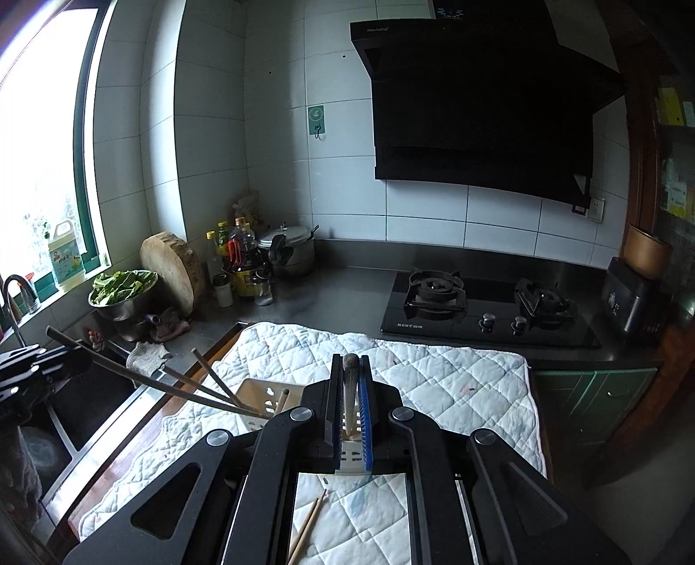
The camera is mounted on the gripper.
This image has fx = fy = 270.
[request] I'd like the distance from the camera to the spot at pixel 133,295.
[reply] 24.7 inches
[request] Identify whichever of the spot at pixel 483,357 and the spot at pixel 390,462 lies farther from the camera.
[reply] the spot at pixel 483,357
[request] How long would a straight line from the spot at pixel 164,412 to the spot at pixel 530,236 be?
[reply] 53.4 inches
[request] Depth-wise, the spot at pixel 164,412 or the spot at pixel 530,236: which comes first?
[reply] the spot at pixel 164,412
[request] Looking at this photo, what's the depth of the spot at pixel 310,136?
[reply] 38.9 inches
